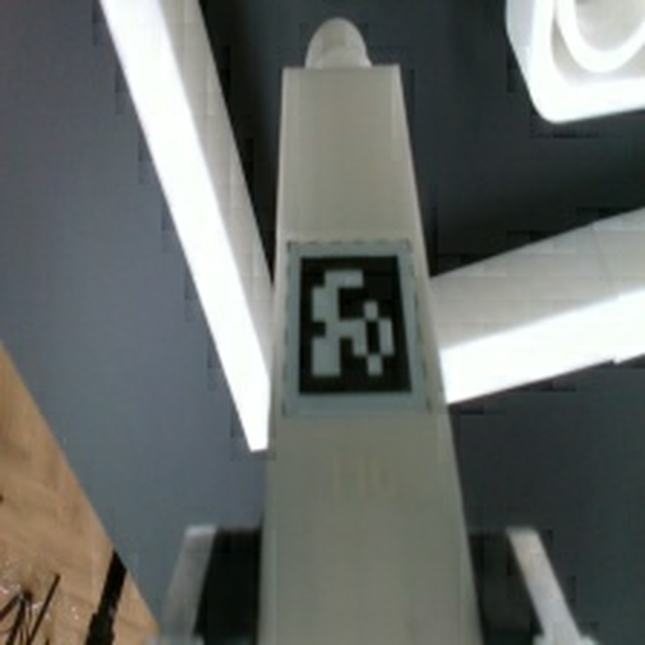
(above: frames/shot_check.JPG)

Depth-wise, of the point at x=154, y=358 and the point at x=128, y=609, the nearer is the point at x=154, y=358.
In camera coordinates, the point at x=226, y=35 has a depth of 19.1 cm.
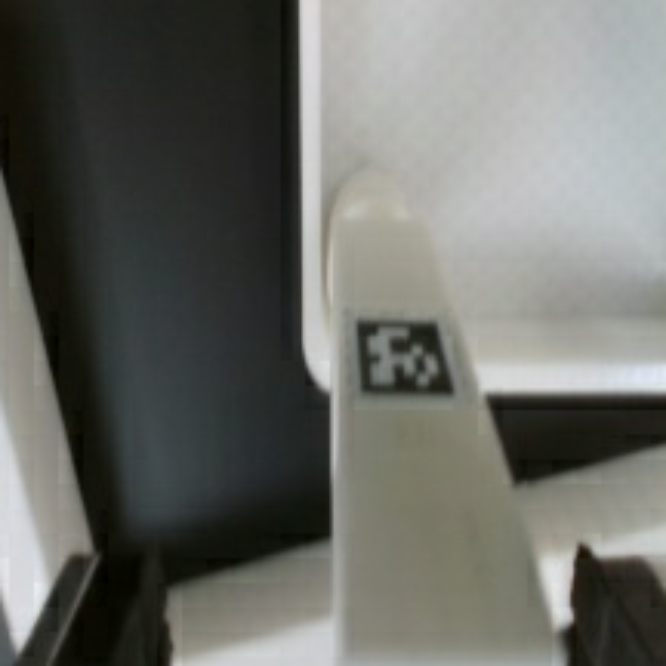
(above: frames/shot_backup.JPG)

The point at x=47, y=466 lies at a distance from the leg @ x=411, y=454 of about 17.7 cm.
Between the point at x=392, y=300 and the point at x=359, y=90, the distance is 7.5 cm.
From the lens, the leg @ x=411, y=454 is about 9.1 cm away.
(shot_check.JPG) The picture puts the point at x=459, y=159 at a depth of 20.5 cm.
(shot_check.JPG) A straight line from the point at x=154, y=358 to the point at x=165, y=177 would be 10.0 cm long.
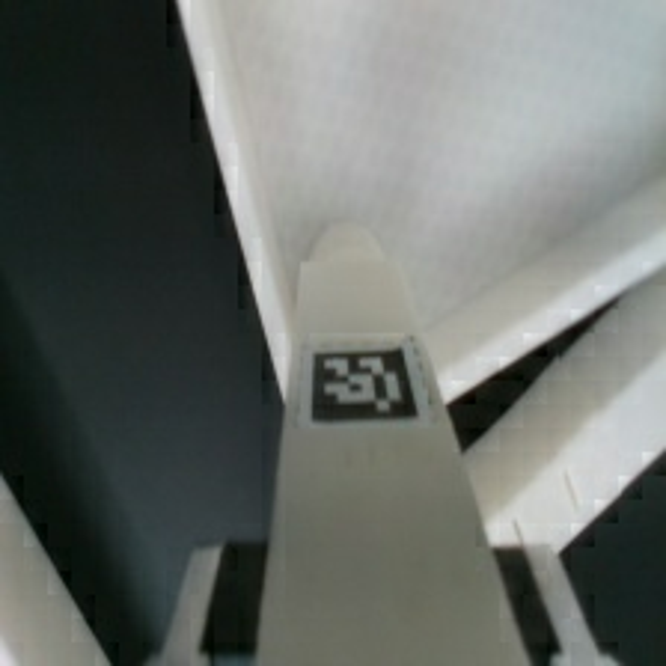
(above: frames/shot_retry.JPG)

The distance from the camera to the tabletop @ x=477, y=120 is 17.0 cm.
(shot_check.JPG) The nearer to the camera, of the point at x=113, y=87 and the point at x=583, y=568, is the point at x=113, y=87.
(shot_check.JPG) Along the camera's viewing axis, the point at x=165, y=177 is 18.0 cm out.
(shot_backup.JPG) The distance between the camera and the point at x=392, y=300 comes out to 12.7 cm.
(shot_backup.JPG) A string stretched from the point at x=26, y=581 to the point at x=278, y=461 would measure 10.6 cm.
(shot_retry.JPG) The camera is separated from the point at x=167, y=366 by 18.6 cm.
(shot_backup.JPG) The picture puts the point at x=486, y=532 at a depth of 8.0 cm.
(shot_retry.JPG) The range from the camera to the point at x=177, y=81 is 16.6 cm.
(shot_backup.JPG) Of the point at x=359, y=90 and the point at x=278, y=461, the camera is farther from the point at x=278, y=461.
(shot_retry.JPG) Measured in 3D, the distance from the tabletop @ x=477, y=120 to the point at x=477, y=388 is 6.0 cm.
